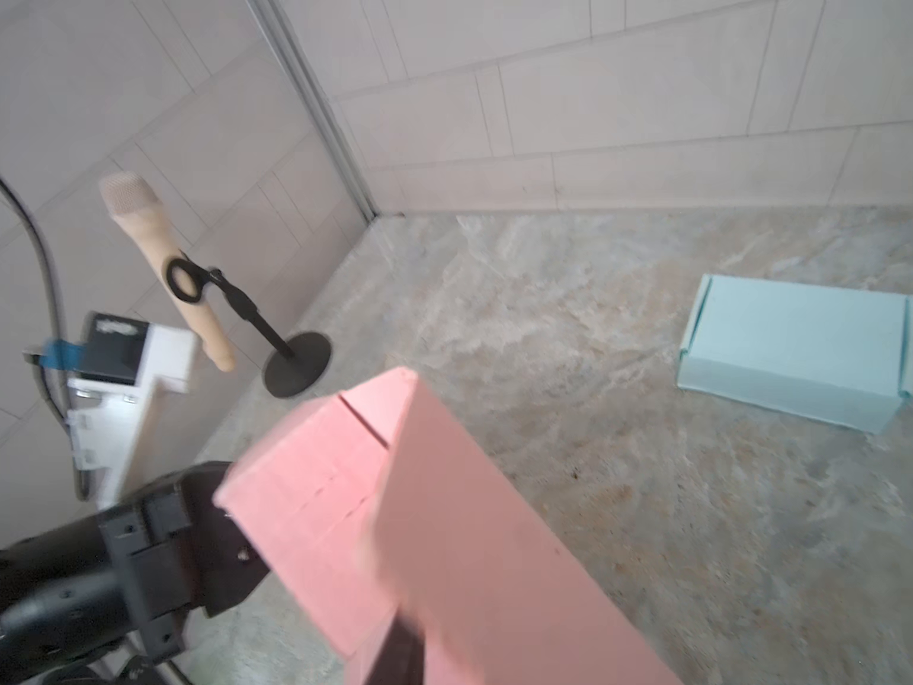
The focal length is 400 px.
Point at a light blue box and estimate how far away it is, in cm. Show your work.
Position in the image: (798, 349)
Endpoints: (792, 413), (806, 285)
Size in pixels = sqrt((806 - 792)^2 + (413 - 285)^2) = 129 px
Real size: about 11.5 cm
Depth = focal length * real size / size in pixels = 400 * 11.5 / 129 = 35.7 cm
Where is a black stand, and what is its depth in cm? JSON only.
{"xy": [297, 361], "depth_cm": 60.5}
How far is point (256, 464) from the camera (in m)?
0.101
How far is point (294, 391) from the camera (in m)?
0.587
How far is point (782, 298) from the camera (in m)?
0.375
